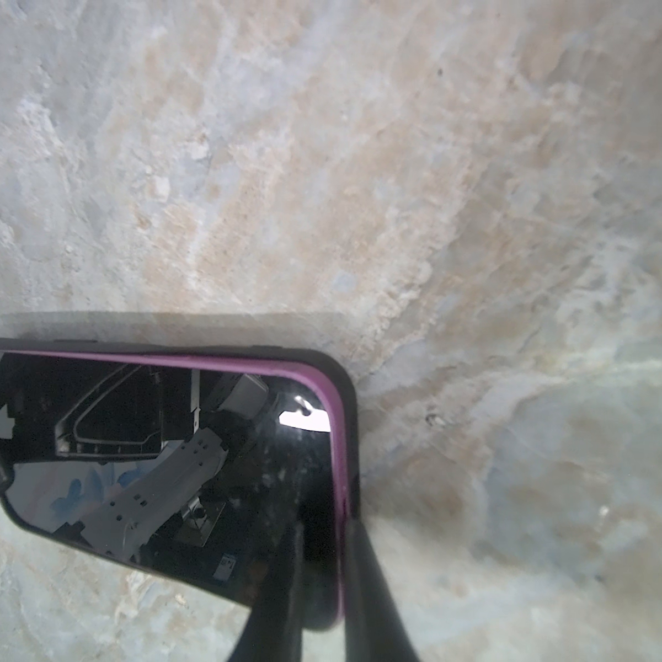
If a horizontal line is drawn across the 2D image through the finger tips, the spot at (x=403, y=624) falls below it.
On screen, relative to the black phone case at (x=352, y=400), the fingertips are lower.
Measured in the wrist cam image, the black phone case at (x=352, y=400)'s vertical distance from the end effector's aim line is 2.8 centimeters up.
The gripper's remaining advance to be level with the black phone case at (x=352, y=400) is 1.9 centimeters.
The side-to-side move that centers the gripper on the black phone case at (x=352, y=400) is 0.9 centimeters to the right.
